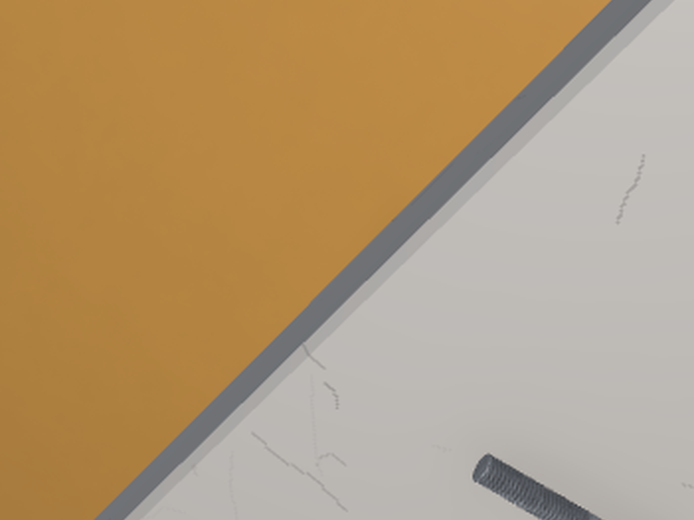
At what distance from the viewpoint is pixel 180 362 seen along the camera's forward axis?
1.223m

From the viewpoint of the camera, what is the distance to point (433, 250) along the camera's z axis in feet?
0.478

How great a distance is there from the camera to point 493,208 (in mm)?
142

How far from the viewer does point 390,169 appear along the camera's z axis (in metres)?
1.092

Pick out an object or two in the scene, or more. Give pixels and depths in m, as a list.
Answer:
- bolt (572, 519): 0.152 m

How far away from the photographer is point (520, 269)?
0.145 m

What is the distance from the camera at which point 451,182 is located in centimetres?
15.3

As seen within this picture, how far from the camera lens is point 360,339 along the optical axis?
0.502 feet

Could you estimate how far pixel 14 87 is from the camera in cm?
111.4
